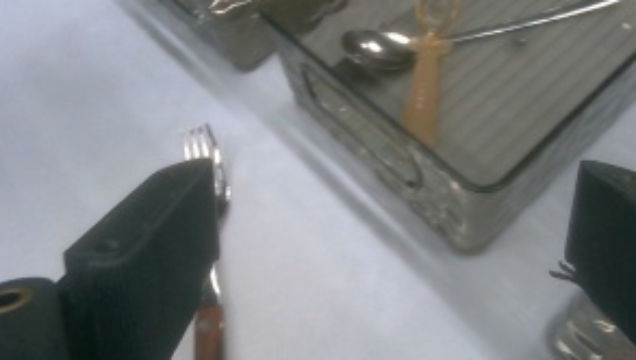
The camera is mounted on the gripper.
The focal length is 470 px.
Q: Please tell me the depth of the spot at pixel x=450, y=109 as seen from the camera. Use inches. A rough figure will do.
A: 11 in
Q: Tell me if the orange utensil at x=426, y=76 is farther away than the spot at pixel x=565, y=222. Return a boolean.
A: true
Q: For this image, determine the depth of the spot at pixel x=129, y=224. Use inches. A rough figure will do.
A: 3 in
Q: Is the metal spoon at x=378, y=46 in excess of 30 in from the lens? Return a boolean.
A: false
